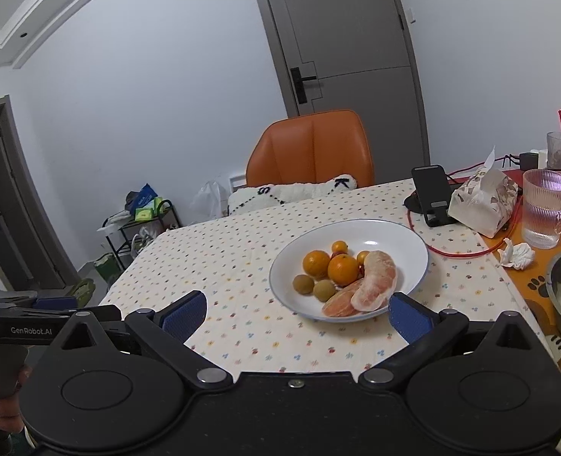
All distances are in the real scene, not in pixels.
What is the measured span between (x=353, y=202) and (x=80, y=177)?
2471mm

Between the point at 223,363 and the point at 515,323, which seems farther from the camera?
the point at 223,363

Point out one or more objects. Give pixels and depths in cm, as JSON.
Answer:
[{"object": "pomelo segments", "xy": [375, 285], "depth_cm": 30.7}]

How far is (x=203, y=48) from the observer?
155.5 cm

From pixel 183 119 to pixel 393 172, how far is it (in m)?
1.490

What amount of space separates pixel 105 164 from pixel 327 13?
198.7cm

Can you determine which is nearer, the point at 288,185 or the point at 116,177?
the point at 288,185

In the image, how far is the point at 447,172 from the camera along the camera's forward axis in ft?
4.800

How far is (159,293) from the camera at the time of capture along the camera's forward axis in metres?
0.475

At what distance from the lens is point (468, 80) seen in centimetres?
93.5

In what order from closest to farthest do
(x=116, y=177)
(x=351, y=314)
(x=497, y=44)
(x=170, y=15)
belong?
(x=351, y=314), (x=497, y=44), (x=170, y=15), (x=116, y=177)

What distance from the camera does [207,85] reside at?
5.496ft

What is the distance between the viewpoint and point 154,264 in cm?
58.7

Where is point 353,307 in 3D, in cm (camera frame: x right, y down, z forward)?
(8.0, 8.9, 30.1)

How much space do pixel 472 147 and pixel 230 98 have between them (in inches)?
57.29

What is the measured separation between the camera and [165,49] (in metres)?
1.561

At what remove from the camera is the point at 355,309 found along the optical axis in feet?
0.989

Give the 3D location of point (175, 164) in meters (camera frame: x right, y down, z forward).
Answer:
(-0.766, -0.460, 1.941)
